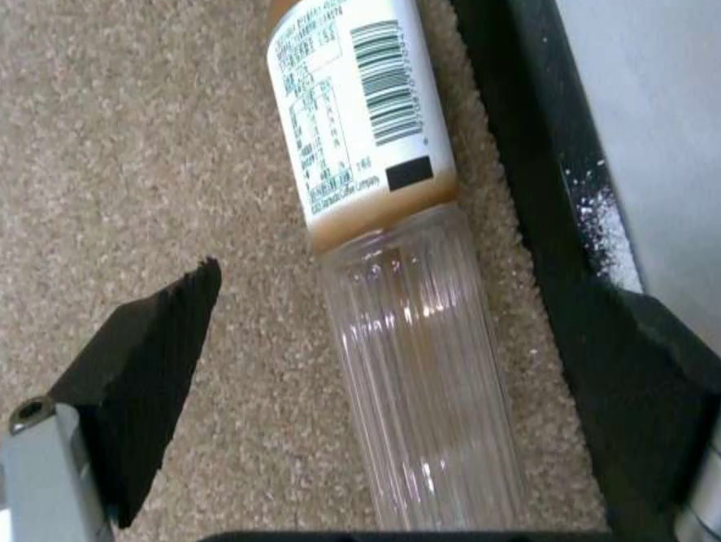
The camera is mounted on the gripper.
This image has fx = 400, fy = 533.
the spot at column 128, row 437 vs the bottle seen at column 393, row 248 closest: the spot at column 128, row 437
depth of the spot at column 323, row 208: 4.8 in
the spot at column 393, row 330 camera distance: 4.9 in
